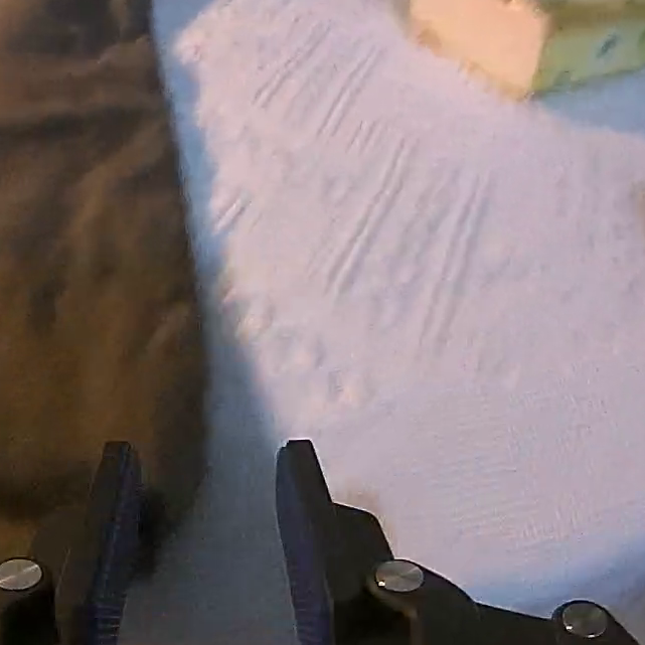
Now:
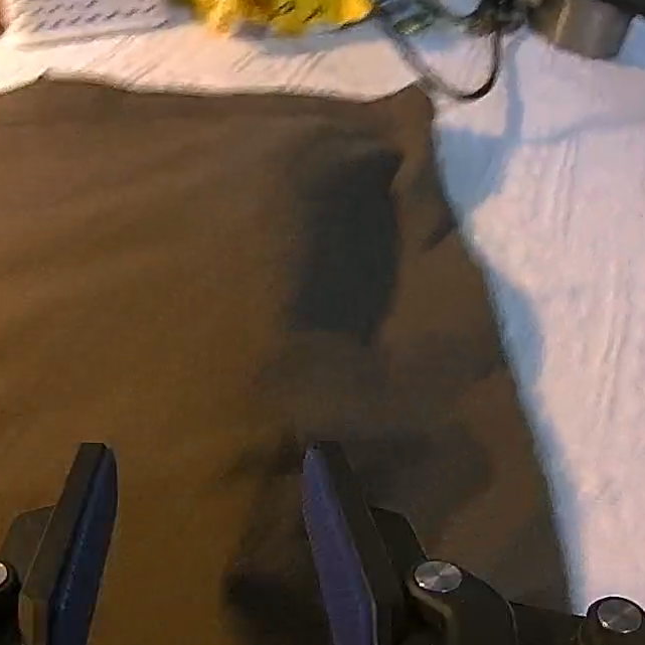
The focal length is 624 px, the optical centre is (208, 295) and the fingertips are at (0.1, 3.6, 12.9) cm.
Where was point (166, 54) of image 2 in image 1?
out of view
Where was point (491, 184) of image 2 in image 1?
[225, 1]
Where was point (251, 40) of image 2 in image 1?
out of view
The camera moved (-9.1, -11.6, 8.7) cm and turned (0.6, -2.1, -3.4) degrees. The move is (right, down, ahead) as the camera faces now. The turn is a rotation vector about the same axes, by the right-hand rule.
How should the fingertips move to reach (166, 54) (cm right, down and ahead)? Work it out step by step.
In image 1: out of view, so can't triangulate
Depth ≈ 31.7 cm
Right of the camera ≈ -2.2 cm
Down from the camera ≈ -13.0 cm
Offset = (right, down, depth) − fingertips = (-2.2, -13.0, 31.7) − (0.1, 3.6, 12.9) = (-2.3, -16.6, 18.8) cm
Would closing now pinch that exact spot? no
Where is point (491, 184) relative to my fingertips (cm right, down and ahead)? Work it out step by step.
In image 1: (225, 1)
Lens distortion: too large to triangulate
Depth ≈ 24.1 cm
Right of the camera ≈ 12.0 cm
Down from the camera ≈ -4.7 cm
Offset = (right, down, depth) − fingertips = (12.0, -4.7, 24.1) − (0.1, 3.6, 12.9) = (11.9, -8.3, 11.2) cm
Would closing now pinch that exact spot? no
